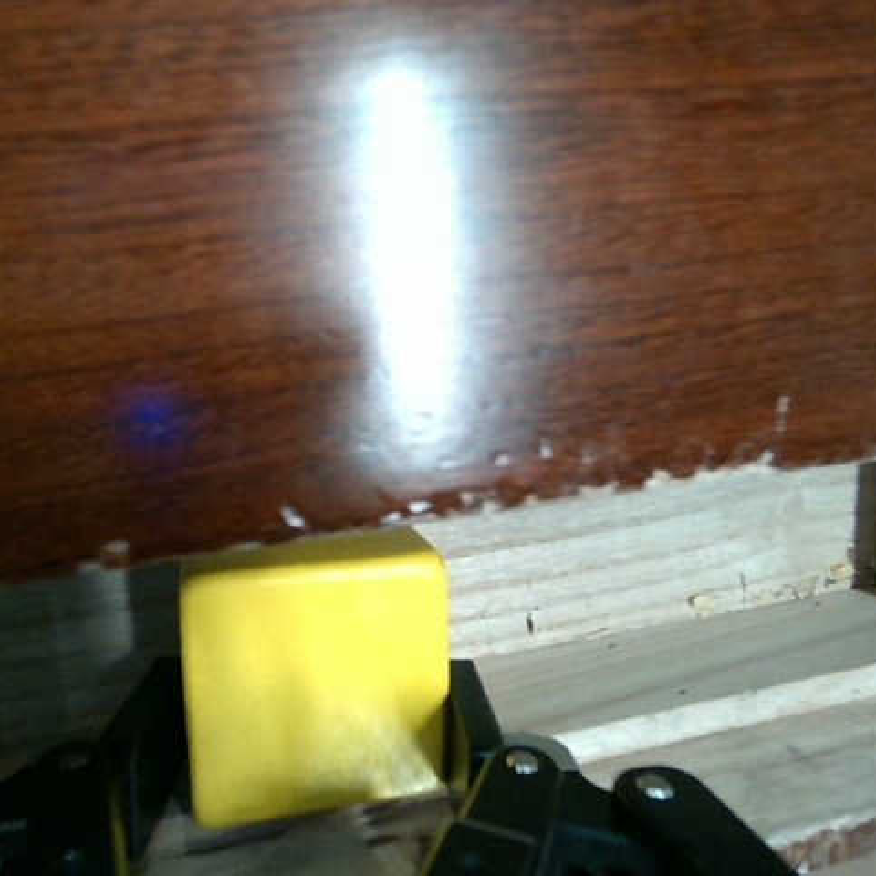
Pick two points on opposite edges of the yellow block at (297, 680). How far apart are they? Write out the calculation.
True size ≈ 4.9 cm
Edge pixels: (184, 690), (450, 667)
Size in the image = √((450 - 184)² + (690 - 667)²) = 267 px
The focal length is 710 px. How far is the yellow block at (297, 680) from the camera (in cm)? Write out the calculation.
Distance from the camera = focal length · true size / size in the image = 710 · 4.9 / 267 = 13.0 cm
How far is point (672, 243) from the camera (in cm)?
9.5
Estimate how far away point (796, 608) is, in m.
0.212
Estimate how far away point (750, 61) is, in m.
0.095
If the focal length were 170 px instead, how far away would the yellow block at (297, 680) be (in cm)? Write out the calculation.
Distance from the camera = focal length · true size / size in the image = 170 · 4.9 / 267 = 3.1 cm
